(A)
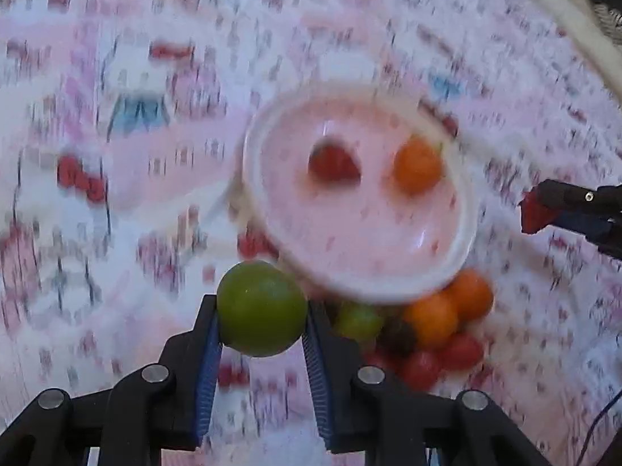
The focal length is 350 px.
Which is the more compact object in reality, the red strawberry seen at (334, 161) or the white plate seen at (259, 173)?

The red strawberry.

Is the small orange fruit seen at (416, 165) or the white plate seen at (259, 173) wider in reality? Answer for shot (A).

The white plate.

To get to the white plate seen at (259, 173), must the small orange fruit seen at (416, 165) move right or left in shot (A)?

Left.

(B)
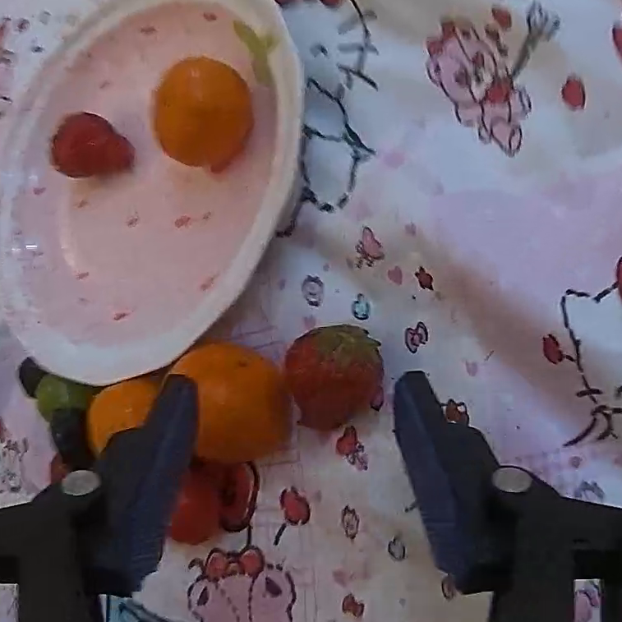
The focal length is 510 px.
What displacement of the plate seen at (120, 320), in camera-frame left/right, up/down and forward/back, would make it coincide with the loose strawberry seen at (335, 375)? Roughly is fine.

4 inches right, 0 inches down, 3 inches back.

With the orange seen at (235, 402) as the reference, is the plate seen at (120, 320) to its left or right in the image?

Left.

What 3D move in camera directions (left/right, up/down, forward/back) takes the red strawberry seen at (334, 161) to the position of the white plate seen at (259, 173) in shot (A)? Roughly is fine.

2 inches left, 0 inches down, 0 inches back.

